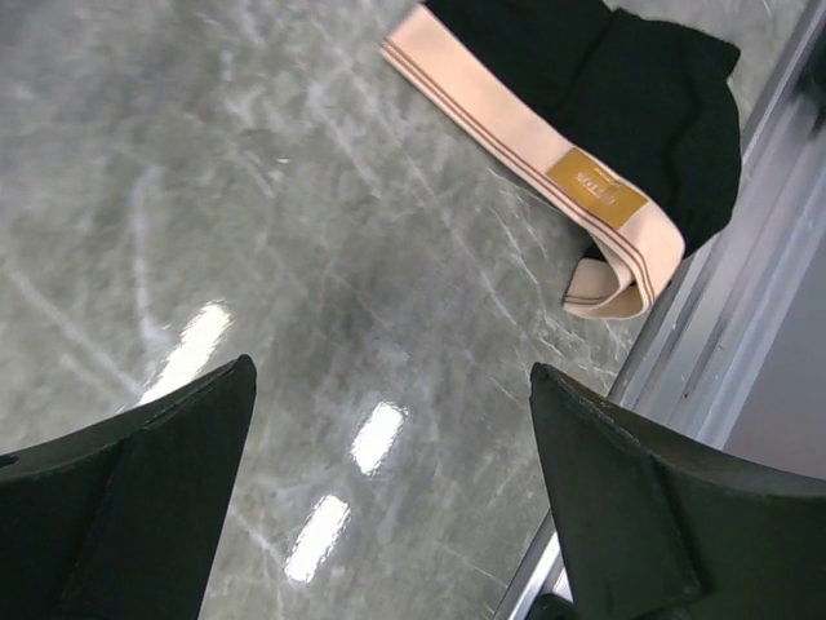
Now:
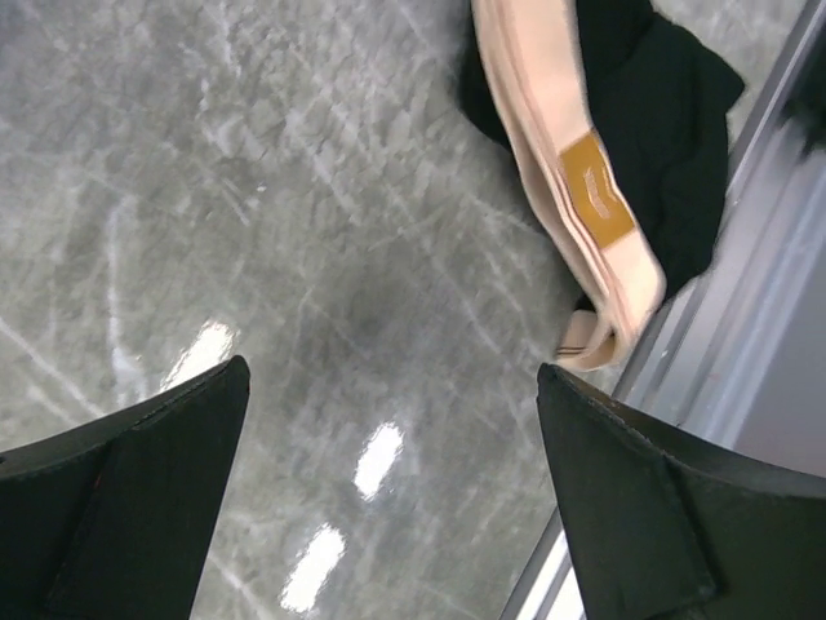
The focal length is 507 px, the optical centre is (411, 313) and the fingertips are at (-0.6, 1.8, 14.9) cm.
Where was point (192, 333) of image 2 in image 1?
[219, 303]
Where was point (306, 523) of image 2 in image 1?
[330, 488]
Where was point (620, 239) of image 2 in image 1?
[632, 216]
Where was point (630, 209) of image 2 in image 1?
[638, 189]
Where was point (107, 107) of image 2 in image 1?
[130, 78]
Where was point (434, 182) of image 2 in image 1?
[453, 156]
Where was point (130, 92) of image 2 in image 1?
[153, 62]
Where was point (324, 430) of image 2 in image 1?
[347, 398]
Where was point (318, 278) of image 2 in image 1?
[340, 249]
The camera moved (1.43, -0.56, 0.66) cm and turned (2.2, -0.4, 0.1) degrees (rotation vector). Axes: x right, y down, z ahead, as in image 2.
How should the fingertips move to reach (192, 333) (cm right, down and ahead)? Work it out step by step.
Match in image 1: (219, 303)
Lens distortion: small
With the camera's turn undone = (219, 303) rotated by (-2.2, 0.4, -0.1) degrees = (223, 323)
Disparity in x = 223 - 192 = 31 px
Pixels from centre = 223 - 411 = -188 px
Depth = (focal length · move right - pixels from centre · move ahead) / disparity = (507 · 1.43 - (-188) · 0.66) / 31 = (725.01 - (-124.08)) / 31 = 849.09 / 31 = 27.4 cm
Right of the camera = (x - centre x) · depth / focal length = (192 - 411) · 27.4 / 507 = -11.8 cm
Down from the camera = (y - centre y) · depth / focal length = (333 - 313) · 27.4 / 507 = 1.1 cm
From the fingertips = (right, down, depth) - fingertips = (-11.8, 1.1, 27.4) - (-0.6, 1.8, 14.9) = (-11.2, -0.7, 12.5) cm
Between the fingers? no
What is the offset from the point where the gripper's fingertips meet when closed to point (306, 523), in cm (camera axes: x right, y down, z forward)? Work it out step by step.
Match in image 1: (330, 488)
Lens distortion: small
With the camera's turn undone = (330, 488) rotated by (-2.2, 0.4, -0.1) degrees = (333, 510)
Disparity in x = 333 - 306 = 27 px
Pixels from centre = 333 - 411 = -78 px
Depth = (focal length · move right - pixels from centre · move ahead) / disparity = (507 · 1.43 - (-78) · 0.66) / 27 = (725.01 - (-51.48)) / 27 = 776.49 / 27 = 28.8 cm
Right of the camera = (x - centre x) · depth / focal length = (306 - 411) · 28.8 / 507 = -6.0 cm
Down from the camera = (y - centre y) · depth / focal length = (523 - 313) · 28.8 / 507 = 11.9 cm
From the fingertips = (right, down, depth) - fingertips = (-6.0, 11.9, 28.8) - (-0.6, 1.8, 14.9) = (-5.4, 10.1, 13.9) cm
Between the fingers? no
